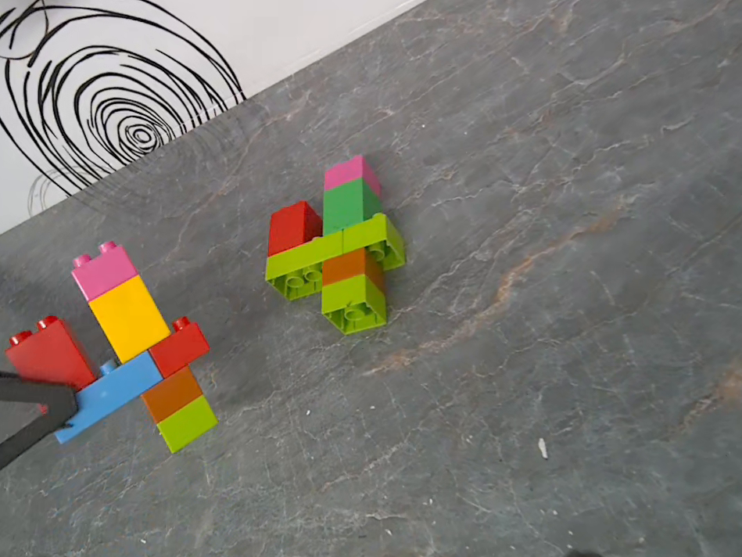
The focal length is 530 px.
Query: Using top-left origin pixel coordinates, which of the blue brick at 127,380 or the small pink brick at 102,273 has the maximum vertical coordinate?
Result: the blue brick
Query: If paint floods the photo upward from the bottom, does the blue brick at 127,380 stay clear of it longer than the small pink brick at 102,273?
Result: no
